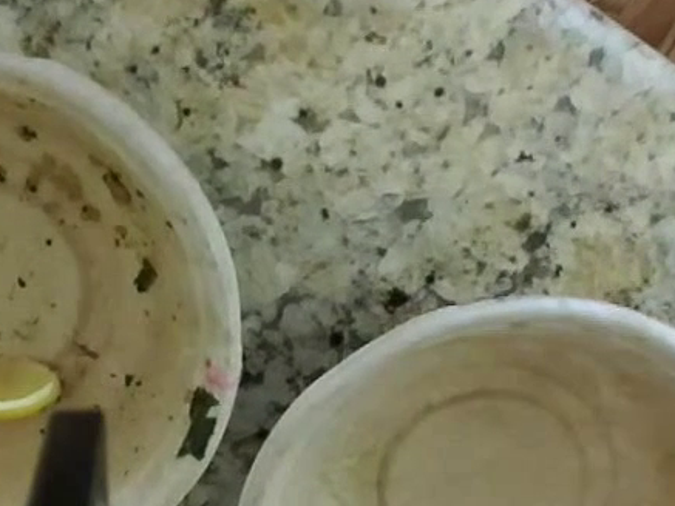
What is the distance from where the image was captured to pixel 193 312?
1.352 feet

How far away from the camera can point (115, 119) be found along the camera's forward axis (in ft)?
1.207

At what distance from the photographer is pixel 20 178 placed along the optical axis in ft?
1.423

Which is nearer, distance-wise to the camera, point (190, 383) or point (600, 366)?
point (190, 383)

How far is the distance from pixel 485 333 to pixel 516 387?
0.144 feet

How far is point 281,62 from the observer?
43.2 cm

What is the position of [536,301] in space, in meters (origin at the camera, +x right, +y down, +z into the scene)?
(0.069, 0.018, 0.413)

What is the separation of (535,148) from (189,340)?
151 mm

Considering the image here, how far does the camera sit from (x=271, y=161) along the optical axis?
17.42 inches

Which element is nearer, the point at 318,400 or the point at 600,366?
the point at 318,400

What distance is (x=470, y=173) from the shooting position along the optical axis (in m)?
0.451

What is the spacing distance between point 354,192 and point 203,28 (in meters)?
0.085

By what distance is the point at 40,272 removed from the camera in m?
0.443

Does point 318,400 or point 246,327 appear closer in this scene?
point 318,400

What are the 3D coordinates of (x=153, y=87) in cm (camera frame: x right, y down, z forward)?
(-7.0, -6.2, 43.0)

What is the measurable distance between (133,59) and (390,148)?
10.3 cm

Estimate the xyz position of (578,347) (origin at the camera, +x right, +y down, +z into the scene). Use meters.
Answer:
(0.092, 0.037, 0.449)

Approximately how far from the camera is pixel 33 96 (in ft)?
1.243

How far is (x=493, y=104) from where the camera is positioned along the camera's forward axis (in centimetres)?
44.4

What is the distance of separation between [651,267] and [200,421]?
0.192 meters
